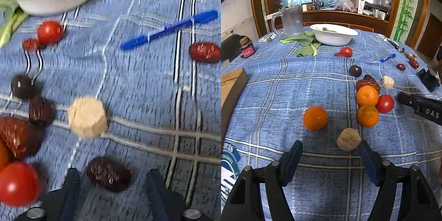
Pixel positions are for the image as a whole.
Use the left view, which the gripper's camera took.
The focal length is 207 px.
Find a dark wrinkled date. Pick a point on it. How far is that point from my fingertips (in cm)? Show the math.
Where the fingertips would meet: pixel (113, 176), depth ≈ 12.9 cm
Dark wrinkled date: pixel (108, 173), depth ≈ 11.7 cm
Ahead = object depth − fingertip depth = 11.7 − 12.9 = -1.2 cm
Right of the fingertips ≈ -0.3 cm
Down from the fingertips ≈ -0.5 cm
Total distance = √(ahead² + right² + down²) = √((-1.2)² + (-0.3)² + (-0.5)²) = 1.3 cm
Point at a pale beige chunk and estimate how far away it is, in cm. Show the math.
Location: (88, 117)
Opposite edges: (84, 96), (90, 139)
Apparent size = √((90 − 84)² + (139 − 96)²) = 43 px
Physical size ≈ 3.2 cm
Depth = focal length × physical size / apparent size = 207 × 3.2 / 43 = 15.4 cm
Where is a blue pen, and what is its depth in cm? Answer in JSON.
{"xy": [168, 29], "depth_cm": 19.8}
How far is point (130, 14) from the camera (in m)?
0.229
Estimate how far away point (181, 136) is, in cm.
13.3
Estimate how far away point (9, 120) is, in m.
0.143
